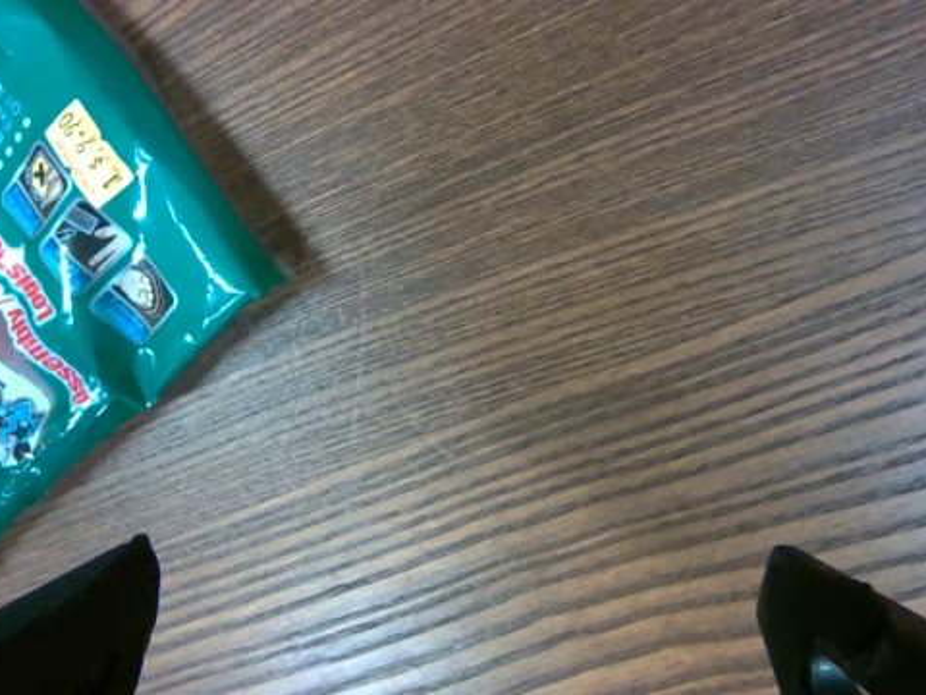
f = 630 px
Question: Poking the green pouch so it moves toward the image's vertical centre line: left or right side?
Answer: left

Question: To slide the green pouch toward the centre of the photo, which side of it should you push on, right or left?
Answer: left

